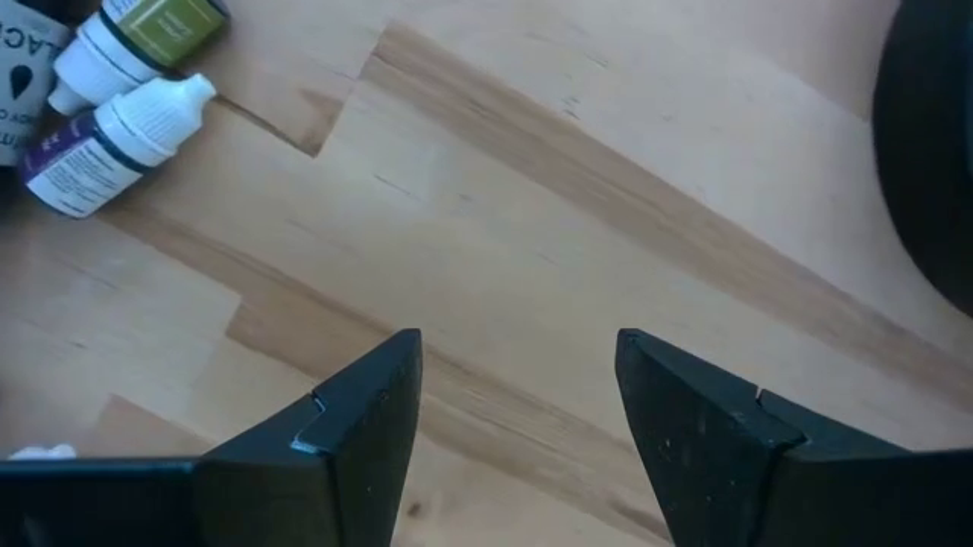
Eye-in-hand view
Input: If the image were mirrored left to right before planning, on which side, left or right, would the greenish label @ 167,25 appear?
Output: right
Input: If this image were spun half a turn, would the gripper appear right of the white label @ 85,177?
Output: no
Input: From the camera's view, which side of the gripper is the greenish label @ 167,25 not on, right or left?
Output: right
